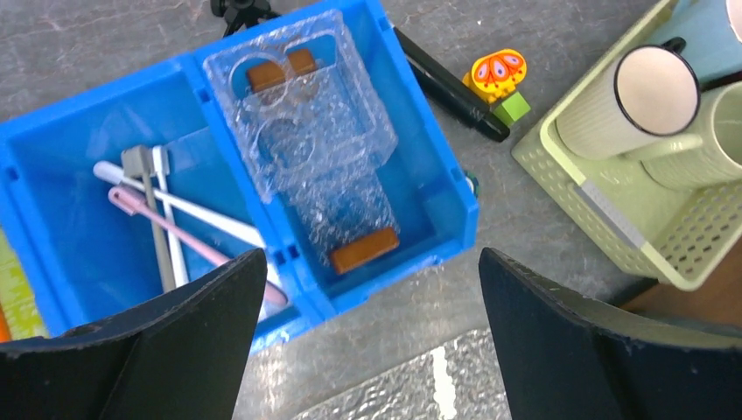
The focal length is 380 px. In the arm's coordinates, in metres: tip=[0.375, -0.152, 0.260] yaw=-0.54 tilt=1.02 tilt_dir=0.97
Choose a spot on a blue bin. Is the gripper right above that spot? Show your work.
Blue bin: pixel (83, 245)
Going straight down, the gripper lands at: (351, 260)
Offset right in the image ~ -0.209 m
Offset up in the image ~ 0.012 m
Image right, in the arm's axes = (cos(yaw), sin(yaw)) = (cos(-0.54), sin(-0.54)) = (0.858, -0.514)
Image up, in the arm's axes = (-sin(yaw), cos(yaw)) = (0.514, 0.858)
Move = offset right * image right + offset up * image up = -0.209 * (0.858, -0.514) + 0.012 * (0.514, 0.858) = (-0.173, 0.118) m
Goal = tip + move = (0.375, -0.152) + (-0.173, 0.118) = (0.202, -0.034) m
Distance to move = sqrt((-0.173)**2 + 0.118**2) = 0.209 m
Lined up (within 0.02 m)? 0.209 >= 0.02, so no
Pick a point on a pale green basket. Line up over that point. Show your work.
Pale green basket: pixel (666, 232)
Going straight down, the gripper lands at: (351, 260)
Offset right in the image ~ 0.358 m
Offset up in the image ~ 0.031 m
Image right, in the arm's axes = (cos(yaw), sin(yaw)) = (cos(-0.54), sin(-0.54)) = (0.858, -0.514)
Image up, in the arm's axes = (-sin(yaw), cos(yaw)) = (0.514, 0.858)
Move = offset right * image right + offset up * image up = 0.358 * (0.858, -0.514) + 0.031 * (0.514, 0.858) = (0.323, -0.157) m
Goal = tip + move = (0.375, -0.152) + (0.323, -0.157) = (0.698, -0.309) m
Distance to move = sqrt(0.323**2 + (-0.157)**2) = 0.359 m
Lined up before the move (within 0.02 m)? 0.359 >= 0.02, so no
